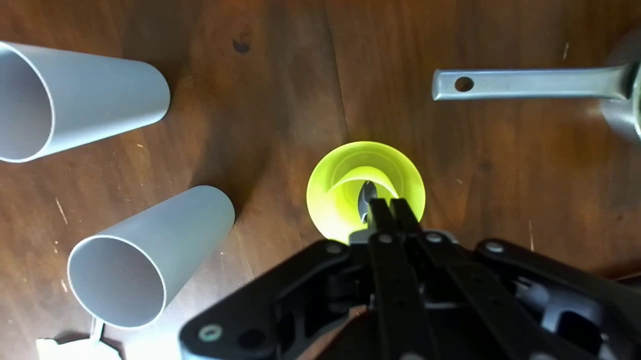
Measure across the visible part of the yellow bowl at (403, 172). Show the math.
True span ≈ 11.8 cm
Edge pixels: (307, 206), (417, 170)
Span in the image = sqrt((417 - 307)^2 + (206 - 170)^2) = 116 px
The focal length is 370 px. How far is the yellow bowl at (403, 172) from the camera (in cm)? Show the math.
Depth = focal length * true span / span in the image = 370 * 11.8 / 116 = 37.6 cm
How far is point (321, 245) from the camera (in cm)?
12.1
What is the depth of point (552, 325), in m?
0.10
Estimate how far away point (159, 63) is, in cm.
41.5
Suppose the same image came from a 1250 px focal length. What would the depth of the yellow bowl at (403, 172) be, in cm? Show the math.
Depth = focal length * true span / span in the image = 1250 * 11.8 / 116 = 127.2 cm
